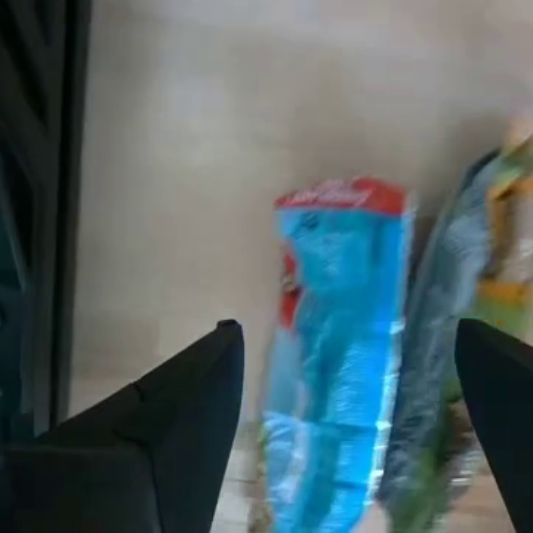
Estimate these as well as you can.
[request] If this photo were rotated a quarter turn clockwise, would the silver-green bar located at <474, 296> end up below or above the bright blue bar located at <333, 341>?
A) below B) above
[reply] A
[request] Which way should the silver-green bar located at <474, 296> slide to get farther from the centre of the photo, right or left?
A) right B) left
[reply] A
